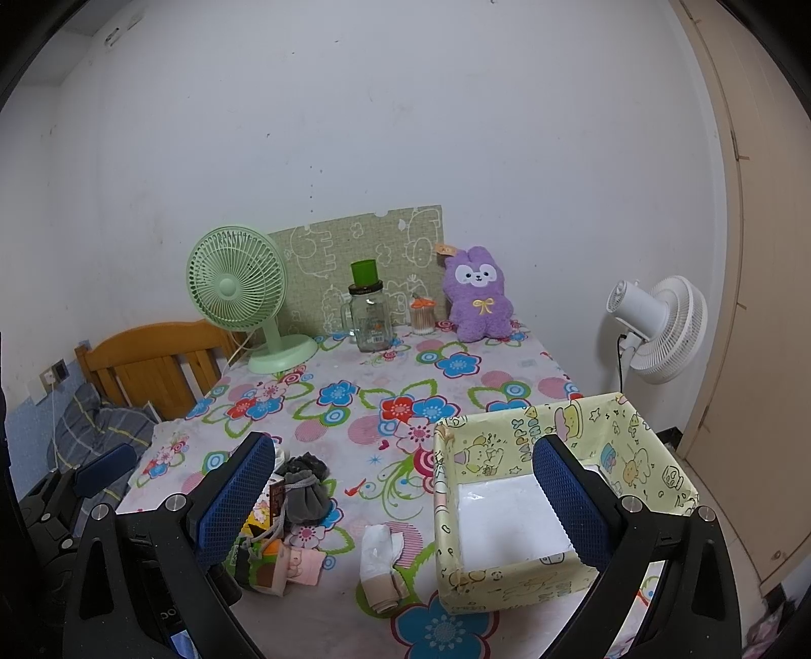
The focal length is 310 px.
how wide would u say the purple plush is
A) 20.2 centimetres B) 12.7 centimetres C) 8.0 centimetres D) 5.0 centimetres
B
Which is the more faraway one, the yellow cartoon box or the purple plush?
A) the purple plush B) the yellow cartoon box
A
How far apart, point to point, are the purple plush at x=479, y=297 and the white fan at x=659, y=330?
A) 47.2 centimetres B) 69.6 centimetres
A
